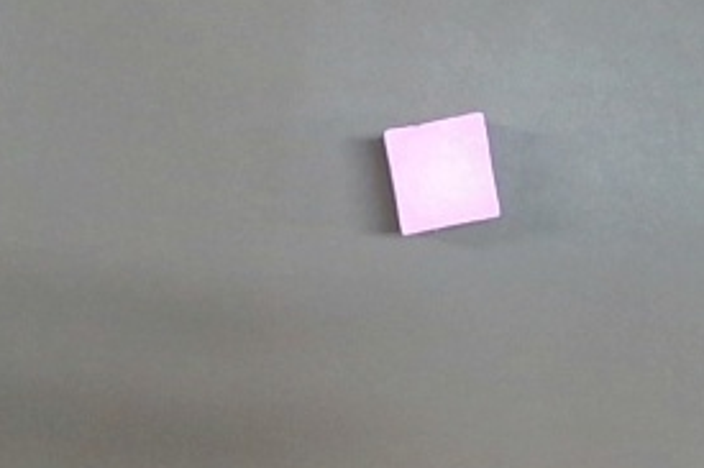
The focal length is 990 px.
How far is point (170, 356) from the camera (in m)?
0.651
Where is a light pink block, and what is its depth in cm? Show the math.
Pixel: (444, 182)
Edges: (433, 120), (452, 226)
Span in the image = sqrt((452 - 433)^2 + (226 - 120)^2) = 108 px
Actual span ≈ 6.4 cm
Distance = focal length * actual span / span in the image = 990 * 6.4 / 108 = 58.7 cm
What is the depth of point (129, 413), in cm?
65.4
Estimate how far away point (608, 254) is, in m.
0.651
